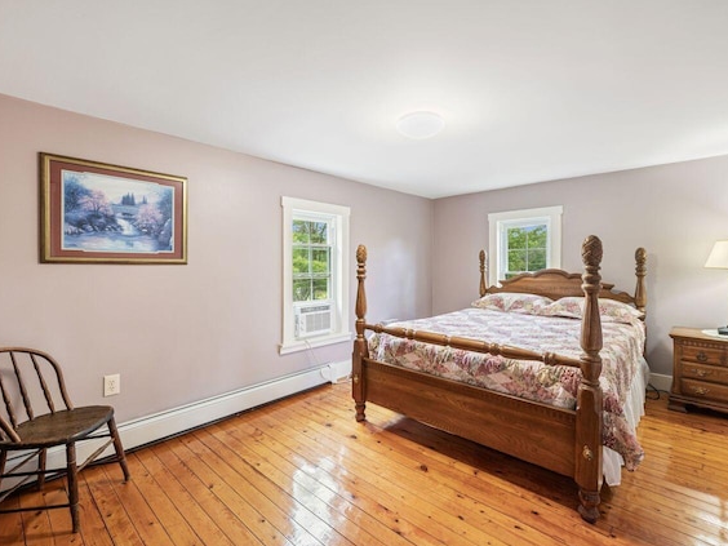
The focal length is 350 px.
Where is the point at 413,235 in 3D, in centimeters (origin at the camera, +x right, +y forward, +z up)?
(68, 476, 51)

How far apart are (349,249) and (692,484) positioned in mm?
3167

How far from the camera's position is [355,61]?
1.66 metres

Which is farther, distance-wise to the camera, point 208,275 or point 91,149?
point 208,275

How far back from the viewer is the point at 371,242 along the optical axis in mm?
4167

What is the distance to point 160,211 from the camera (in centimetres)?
259

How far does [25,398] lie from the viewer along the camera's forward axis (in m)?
1.97

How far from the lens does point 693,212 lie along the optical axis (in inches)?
123

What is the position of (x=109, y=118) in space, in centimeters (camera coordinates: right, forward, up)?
(-164, 232, 100)

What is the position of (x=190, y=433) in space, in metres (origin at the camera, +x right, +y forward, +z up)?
(-1.31, 2.70, -1.21)

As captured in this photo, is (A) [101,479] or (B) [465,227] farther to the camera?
(B) [465,227]

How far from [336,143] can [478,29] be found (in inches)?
60.4

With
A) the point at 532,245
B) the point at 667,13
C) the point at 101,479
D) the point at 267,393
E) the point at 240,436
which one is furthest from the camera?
the point at 532,245

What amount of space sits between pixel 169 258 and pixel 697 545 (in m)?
3.39

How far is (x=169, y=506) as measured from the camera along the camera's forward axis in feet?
6.18

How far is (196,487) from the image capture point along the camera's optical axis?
6.69 ft

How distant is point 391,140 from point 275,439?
2.39 m

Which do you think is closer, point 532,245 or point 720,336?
point 720,336

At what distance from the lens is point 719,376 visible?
2686 mm

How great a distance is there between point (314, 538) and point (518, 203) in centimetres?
392

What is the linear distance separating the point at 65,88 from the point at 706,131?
4097mm

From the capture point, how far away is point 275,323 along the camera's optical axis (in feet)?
10.8

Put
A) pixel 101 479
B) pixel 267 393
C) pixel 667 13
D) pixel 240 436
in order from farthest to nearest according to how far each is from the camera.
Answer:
pixel 267 393
pixel 240 436
pixel 101 479
pixel 667 13
